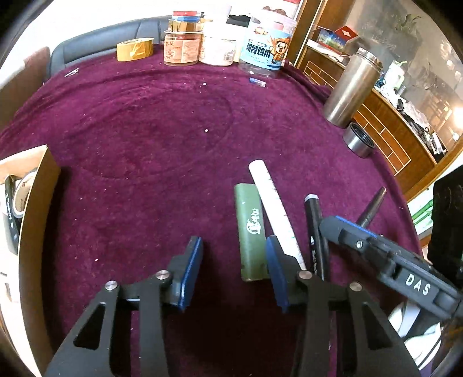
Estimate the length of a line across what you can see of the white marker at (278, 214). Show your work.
Physical span ≈ 1.5 cm
Edge pixels: (268, 219), (285, 212)
Apparent span = √((285 - 268)² + (219 - 212)²) = 18 px
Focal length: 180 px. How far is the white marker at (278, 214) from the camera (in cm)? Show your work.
Depth = focal length · physical span / apparent span = 180 · 1.5 / 18 = 15.0 cm
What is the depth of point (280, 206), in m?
0.147
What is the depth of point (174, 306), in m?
0.063
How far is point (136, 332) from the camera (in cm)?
8.3
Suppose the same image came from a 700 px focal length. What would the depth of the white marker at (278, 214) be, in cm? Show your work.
Depth = focal length · physical span / apparent span = 700 · 1.5 / 18 = 58.3 cm
